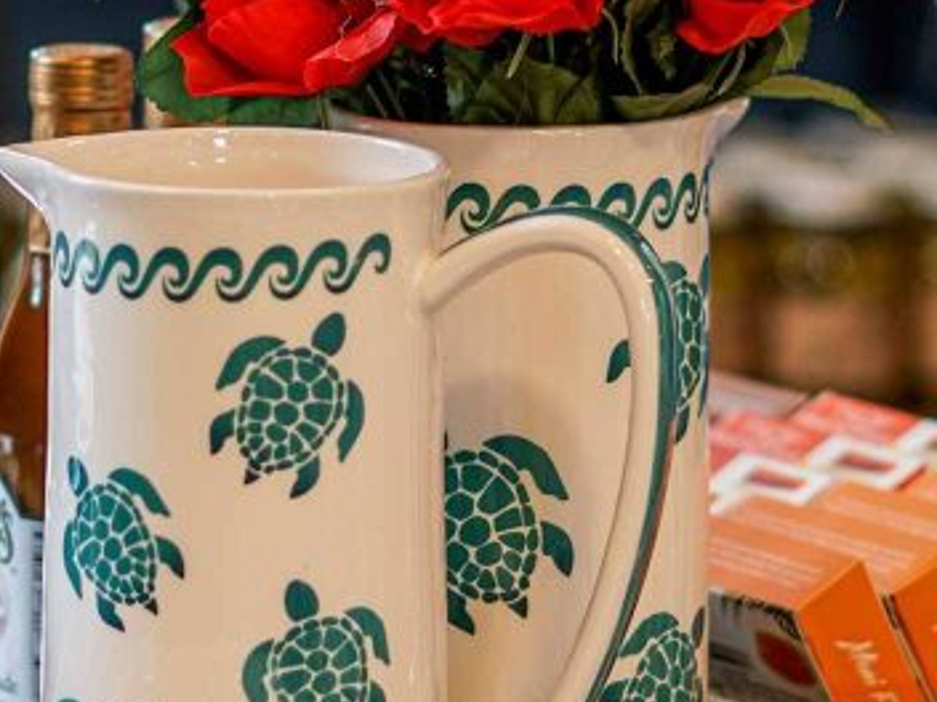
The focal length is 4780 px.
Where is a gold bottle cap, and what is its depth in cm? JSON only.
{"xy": [81, 78], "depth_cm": 136.6}
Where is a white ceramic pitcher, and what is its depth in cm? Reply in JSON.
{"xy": [278, 551], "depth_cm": 121.9}
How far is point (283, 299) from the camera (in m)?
1.21
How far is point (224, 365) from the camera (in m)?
1.21
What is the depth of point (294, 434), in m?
1.22
